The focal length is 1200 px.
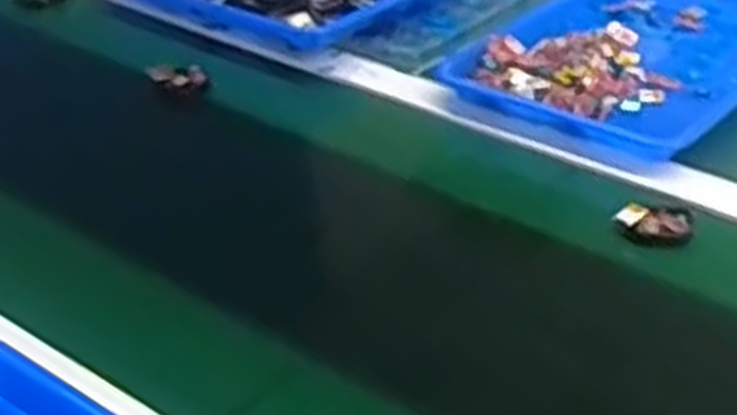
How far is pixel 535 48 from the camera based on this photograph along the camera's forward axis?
3.435 feet

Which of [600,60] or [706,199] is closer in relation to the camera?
[706,199]

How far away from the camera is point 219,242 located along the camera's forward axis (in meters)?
1.107

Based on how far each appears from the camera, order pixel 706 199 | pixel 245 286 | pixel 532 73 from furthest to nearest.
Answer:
1. pixel 245 286
2. pixel 532 73
3. pixel 706 199

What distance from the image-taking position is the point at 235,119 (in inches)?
42.34

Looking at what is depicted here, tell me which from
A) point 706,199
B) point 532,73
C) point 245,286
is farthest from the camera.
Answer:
point 245,286

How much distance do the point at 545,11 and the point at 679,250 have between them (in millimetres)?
348

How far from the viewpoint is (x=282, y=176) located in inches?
42.25

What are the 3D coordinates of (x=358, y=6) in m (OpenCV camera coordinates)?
(-0.009, -0.187, 1.128)

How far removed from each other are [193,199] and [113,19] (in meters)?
0.222

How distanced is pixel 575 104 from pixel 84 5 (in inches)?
21.97

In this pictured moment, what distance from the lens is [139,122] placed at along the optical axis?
108.6cm

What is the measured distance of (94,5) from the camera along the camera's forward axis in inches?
49.28

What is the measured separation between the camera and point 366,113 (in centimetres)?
108.4

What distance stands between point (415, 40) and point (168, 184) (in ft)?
0.851

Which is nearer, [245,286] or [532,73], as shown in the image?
[532,73]

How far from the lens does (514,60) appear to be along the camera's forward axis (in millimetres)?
1020

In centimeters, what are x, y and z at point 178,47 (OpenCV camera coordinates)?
(-17.6, -14.8, 113.1)

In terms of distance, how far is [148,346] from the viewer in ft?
3.395

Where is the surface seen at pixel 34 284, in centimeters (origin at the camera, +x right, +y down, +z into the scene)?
(-26.8, 6.2, 99.1)

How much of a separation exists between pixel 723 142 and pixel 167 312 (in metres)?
0.508

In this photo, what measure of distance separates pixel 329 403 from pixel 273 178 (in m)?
0.406

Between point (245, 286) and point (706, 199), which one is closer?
point (706, 199)
